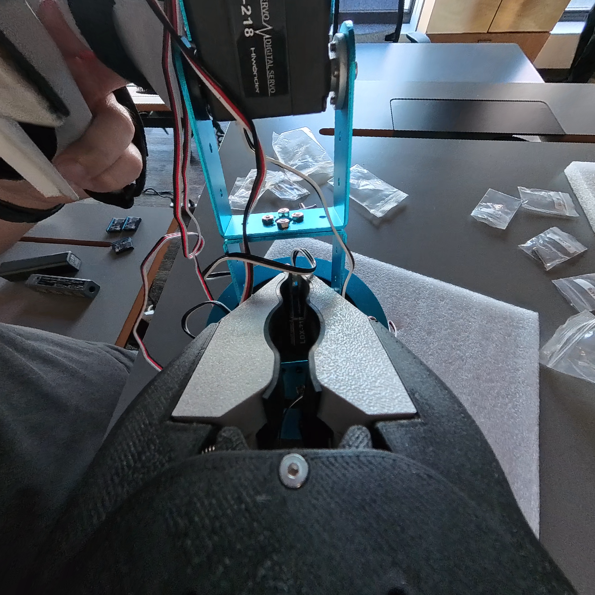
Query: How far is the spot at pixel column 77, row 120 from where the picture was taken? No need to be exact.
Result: Around 13 cm.
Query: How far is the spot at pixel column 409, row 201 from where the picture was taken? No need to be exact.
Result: Around 32 cm.
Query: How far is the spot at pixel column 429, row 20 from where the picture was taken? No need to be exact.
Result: Around 196 cm.
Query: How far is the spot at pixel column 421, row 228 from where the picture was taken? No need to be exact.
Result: Around 30 cm.
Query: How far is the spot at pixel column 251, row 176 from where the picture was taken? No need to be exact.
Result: Around 35 cm.
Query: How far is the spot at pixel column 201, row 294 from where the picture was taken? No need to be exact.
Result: Around 27 cm.
